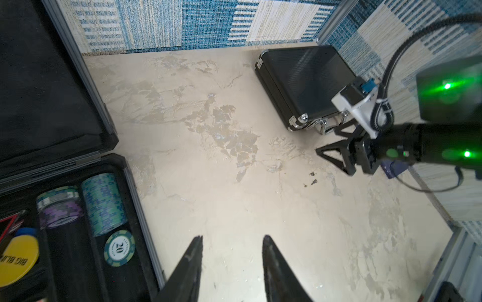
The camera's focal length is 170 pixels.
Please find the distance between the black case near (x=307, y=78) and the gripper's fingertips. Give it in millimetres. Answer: Roughly 448 millimetres.
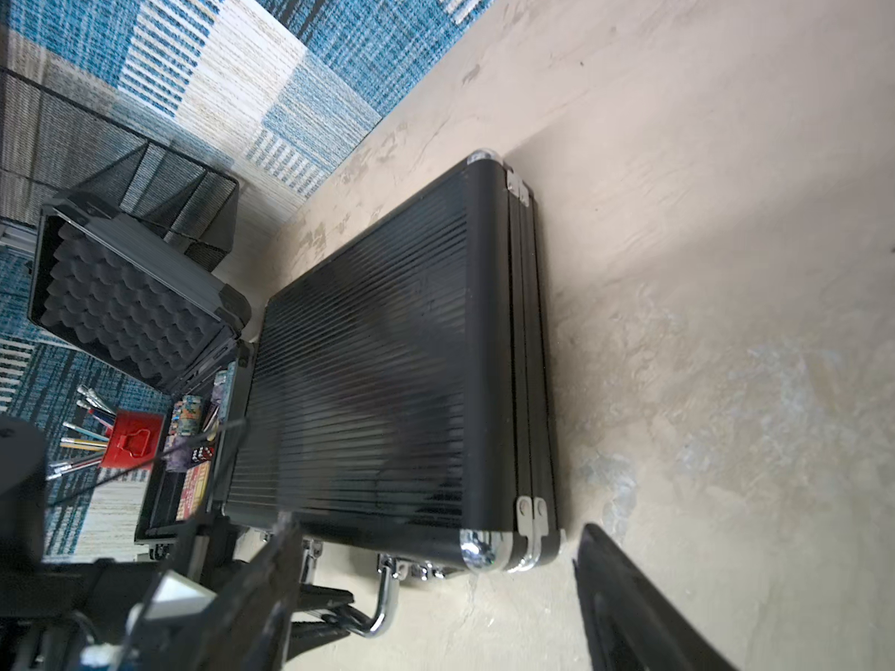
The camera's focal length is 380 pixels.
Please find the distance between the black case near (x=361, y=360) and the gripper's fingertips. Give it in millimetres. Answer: Roughly 178 millimetres.
